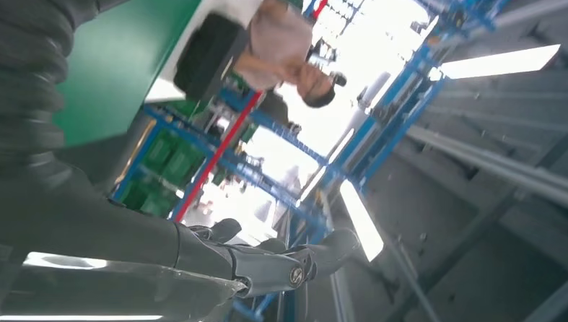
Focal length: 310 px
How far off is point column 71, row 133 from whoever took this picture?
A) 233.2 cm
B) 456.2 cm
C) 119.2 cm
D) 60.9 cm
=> D) 60.9 cm
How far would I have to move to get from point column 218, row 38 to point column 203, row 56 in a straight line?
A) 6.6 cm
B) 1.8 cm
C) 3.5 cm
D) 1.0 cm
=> A) 6.6 cm
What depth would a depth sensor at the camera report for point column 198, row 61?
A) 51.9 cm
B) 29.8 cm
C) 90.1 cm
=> C) 90.1 cm
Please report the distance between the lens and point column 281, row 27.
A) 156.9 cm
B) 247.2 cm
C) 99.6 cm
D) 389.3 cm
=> A) 156.9 cm
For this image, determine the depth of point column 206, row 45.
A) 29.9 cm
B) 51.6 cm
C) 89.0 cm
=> C) 89.0 cm
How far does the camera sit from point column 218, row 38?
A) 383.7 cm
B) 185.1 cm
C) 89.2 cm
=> C) 89.2 cm
